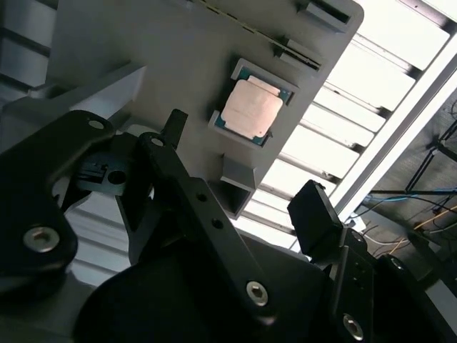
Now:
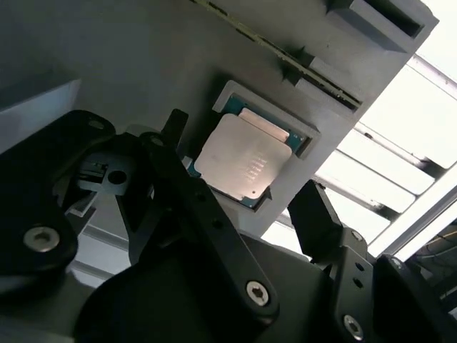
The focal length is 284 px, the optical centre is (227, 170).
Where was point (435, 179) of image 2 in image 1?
[386, 119]
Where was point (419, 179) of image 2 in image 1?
[375, 120]
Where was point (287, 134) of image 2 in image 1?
[279, 91]
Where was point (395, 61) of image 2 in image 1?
[344, 39]
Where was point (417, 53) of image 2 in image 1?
[359, 33]
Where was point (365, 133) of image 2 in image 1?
[335, 91]
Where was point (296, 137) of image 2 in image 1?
[285, 92]
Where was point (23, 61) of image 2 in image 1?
[111, 57]
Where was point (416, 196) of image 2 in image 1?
[375, 133]
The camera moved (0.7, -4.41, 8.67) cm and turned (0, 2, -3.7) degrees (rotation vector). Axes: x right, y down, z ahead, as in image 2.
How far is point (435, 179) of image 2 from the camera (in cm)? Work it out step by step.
Same point in image 1: (386, 119)
Lens distortion: small
Without the rotation = (386, 119) rotated by (0, -2, 3.7) degrees = (376, 130)
Parallax in x = 376 - 435 = -59 px
Pixels from centre = 376 - 227 = 149 px
Depth = (focal length · move right - pixels from centre · move ahead) / parallax = (284 · 0.7 - 149 · 8.67) / (-59) = (198.8 - 1291.83) / (-59) = -1093.03 / (-59) = 18.5 cm
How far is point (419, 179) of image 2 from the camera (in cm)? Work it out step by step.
Same point in image 1: (375, 120)
Lens distortion: small
Without the rotation = (375, 120) rotated by (0, -2, 3.7) degrees = (365, 130)
Parallax in x = 365 - 419 = -54 px
Pixels from centre = 365 - 227 = 138 px
Depth = (focal length · move right - pixels from centre · move ahead) / parallax = (284 · 0.7 - 138 · 8.67) / (-54) = (198.8 - 1196.46) / (-54) = -997.66 / (-54) = 18.5 cm
